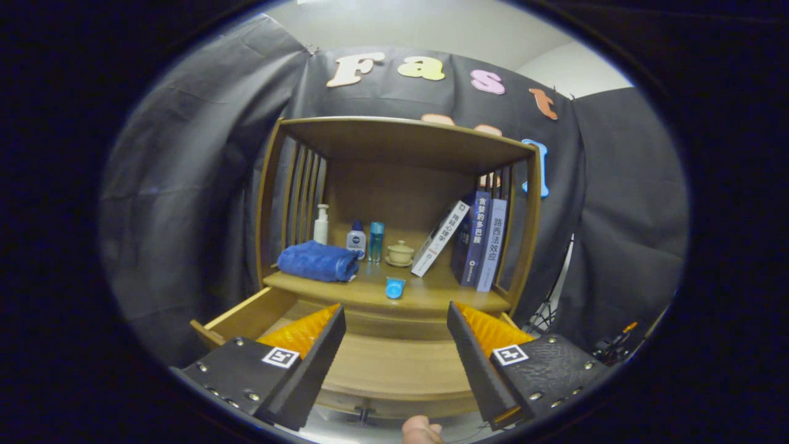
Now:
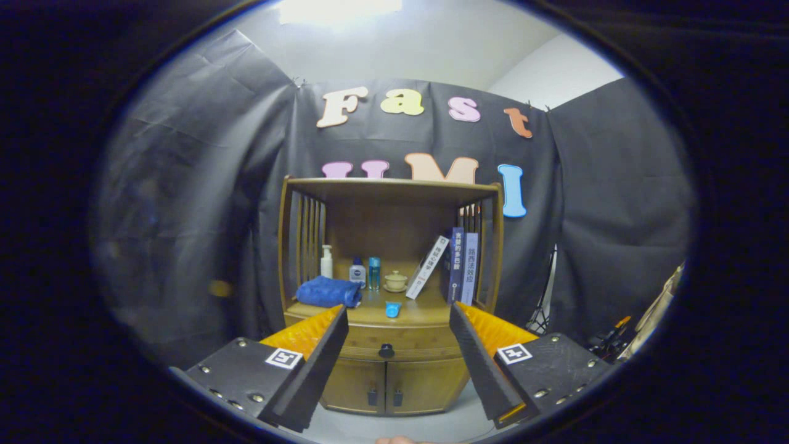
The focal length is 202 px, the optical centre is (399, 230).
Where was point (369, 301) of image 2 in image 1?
[367, 276]
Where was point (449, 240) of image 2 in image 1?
[469, 207]
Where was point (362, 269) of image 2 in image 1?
[362, 236]
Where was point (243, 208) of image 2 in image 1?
[236, 165]
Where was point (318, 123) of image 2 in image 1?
[328, 83]
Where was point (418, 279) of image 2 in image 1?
[428, 252]
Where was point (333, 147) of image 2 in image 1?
[341, 105]
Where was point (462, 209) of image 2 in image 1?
[484, 178]
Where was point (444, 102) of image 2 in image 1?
[467, 73]
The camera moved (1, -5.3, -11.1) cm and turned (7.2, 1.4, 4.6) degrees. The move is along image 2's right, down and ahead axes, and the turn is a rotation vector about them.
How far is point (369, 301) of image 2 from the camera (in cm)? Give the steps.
Match in image 1: (367, 276)
Lens distortion: too large to triangulate
Depth ≈ 57.9 cm
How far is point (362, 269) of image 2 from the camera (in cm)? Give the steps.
Match in image 1: (362, 236)
Lens distortion: small
Corrected for the turn = (362, 236) rotated by (-7.2, -1.4, -4.6) degrees = (358, 265)
Disparity in x = 358 - 362 = -4 px, too small to triangulate
Depth ≈ 70.5 cm
